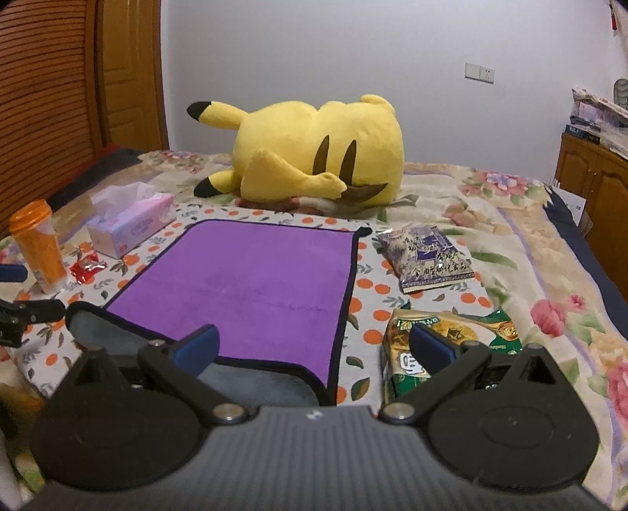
[request] Where along the depth axis is point [535, 333], counting from the camera? A rough figure will do. Tell me briefly.
[reply] Estimated at 279 mm.
[request] am i right that point [98, 151] is further from camera than point [152, 244]
[reply] Yes.
[request] How far apart are point [98, 151] and point [491, 310] in real space, point to point? A rough figure will do. Tell me briefly.
[reply] About 1161 mm.
[request] Next, the distance between point [152, 244] and point [135, 199]. A rough figure will do. Answer in a sentence.
[reply] I get 93 mm.
[request] What distance separates point [135, 199] from the camera? A rough figure will do. Answer in a sentence.
[reply] That's 440 mm.
[request] What's the z-distance of point [491, 310] from the camera? A rough figure will do. Answer in a sentence.
[reply] I'd estimate 312 mm.
[request] Tell me the distance from the camera to point [406, 51]. A rough figure will do. Tell me briefly.
[reply] Maybe 1179 mm.
